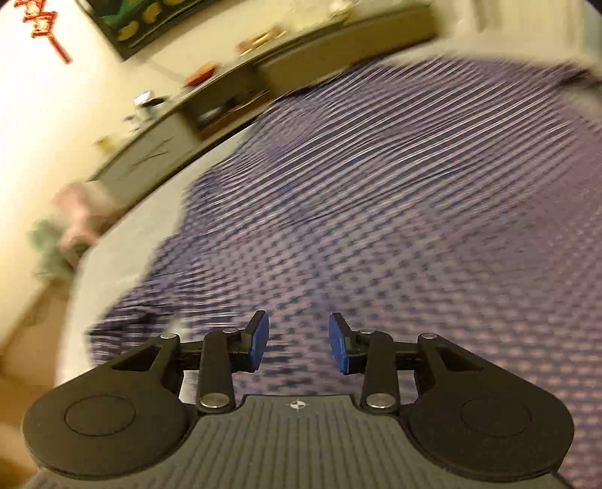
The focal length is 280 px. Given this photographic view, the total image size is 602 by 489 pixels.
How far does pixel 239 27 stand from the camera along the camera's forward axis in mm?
1290

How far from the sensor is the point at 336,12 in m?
1.286

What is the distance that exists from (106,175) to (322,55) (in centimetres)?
138.8

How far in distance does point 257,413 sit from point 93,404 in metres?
0.045

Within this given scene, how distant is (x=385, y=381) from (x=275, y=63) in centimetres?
156.2

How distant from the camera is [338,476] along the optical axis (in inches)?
1.71

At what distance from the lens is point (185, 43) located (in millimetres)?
1254

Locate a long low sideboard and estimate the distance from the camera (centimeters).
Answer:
(169, 128), 130.1 centimeters

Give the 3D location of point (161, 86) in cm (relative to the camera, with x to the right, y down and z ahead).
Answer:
(-84.7, -105.4, 139.4)

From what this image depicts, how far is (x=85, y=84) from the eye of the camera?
3.786 ft

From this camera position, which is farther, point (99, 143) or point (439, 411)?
point (99, 143)

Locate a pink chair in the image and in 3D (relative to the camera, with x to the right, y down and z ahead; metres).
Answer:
[83,211], at (-1.547, -0.319, 1.611)

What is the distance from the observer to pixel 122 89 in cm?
129.9

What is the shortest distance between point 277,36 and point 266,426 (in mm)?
1915

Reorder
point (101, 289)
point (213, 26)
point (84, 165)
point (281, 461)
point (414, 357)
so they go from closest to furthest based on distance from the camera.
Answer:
point (281, 461) → point (414, 357) → point (101, 289) → point (213, 26) → point (84, 165)

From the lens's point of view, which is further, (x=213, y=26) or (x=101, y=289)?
(x=213, y=26)

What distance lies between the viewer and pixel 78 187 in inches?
62.28

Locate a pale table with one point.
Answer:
[124,248]

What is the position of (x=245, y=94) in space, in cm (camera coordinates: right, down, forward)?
(-30.8, -95.3, 147.4)

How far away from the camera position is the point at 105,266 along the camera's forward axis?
1.419ft
